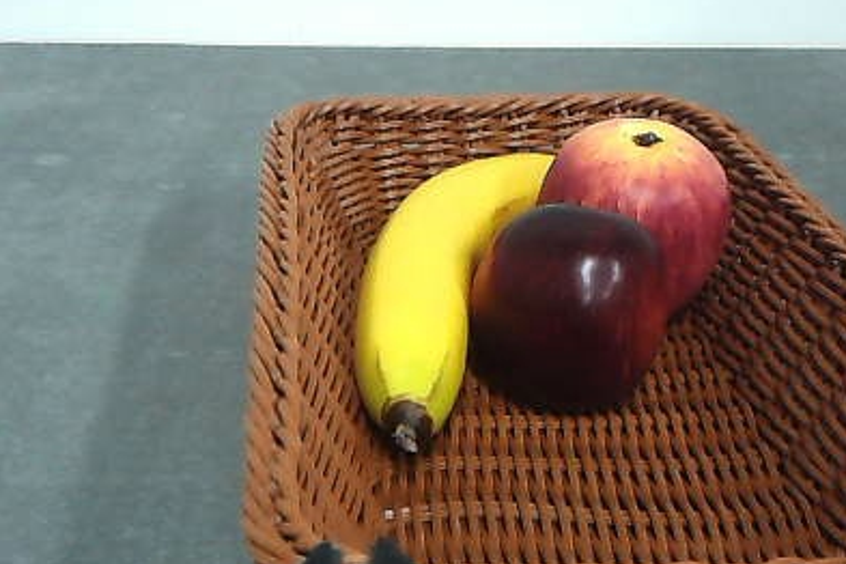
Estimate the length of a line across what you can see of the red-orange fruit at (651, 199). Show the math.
True span: about 6.7 cm
Endpoints: (578, 131), (715, 259)
Span in the image = sqrt((715 - 578)^2 + (259 - 131)^2) = 187 px
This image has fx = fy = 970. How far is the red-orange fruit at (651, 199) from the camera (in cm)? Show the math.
Distance from the camera = focal length * true span / span in the image = 970 * 6.7 / 187 = 34.8 cm
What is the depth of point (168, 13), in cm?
70.3
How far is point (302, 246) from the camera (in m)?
0.324
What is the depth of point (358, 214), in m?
0.427
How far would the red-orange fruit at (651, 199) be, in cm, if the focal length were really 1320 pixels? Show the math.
Distance from the camera = focal length * true span / span in the image = 1320 * 6.7 / 187 = 47.3 cm
